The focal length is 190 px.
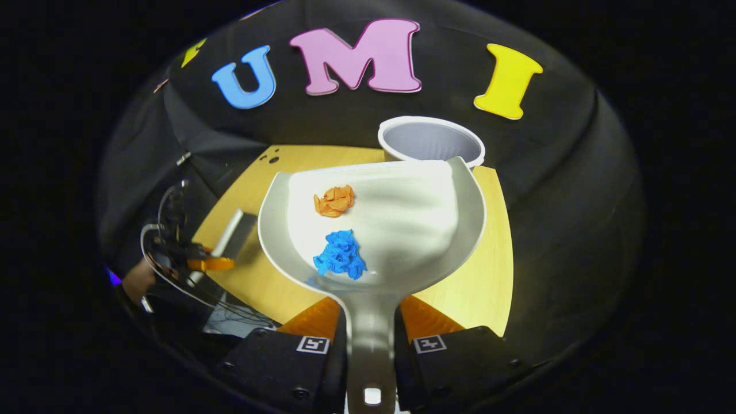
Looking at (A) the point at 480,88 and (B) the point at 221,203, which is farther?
(B) the point at 221,203

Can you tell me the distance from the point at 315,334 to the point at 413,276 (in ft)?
0.286

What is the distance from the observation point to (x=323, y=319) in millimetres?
91

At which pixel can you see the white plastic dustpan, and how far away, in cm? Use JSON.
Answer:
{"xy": [402, 224], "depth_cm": 15.8}

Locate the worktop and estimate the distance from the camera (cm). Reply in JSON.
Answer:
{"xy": [489, 275], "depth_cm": 30.5}

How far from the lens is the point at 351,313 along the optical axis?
98 millimetres

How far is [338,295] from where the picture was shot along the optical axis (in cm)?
11.0

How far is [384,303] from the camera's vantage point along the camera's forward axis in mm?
106

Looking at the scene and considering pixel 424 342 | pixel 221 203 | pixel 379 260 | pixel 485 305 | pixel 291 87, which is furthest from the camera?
pixel 221 203

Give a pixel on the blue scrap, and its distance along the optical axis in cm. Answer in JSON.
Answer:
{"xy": [341, 254], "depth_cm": 14.8}

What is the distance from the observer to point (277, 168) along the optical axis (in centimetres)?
60.0

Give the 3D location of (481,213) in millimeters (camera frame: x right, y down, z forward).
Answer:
(86, 2, 122)

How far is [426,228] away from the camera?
6.02 inches

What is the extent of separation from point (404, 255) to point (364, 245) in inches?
1.40

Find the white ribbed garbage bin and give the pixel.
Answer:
(430, 140)

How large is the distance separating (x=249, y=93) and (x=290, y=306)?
69.7cm

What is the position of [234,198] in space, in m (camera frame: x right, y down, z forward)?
(-0.494, -0.056, 0.544)

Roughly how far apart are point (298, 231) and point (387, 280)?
96 mm

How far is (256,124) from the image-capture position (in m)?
0.516

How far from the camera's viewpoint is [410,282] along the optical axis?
128mm

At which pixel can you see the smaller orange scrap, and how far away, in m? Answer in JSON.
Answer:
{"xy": [333, 200], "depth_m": 0.169}

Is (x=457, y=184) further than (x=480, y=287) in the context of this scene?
No
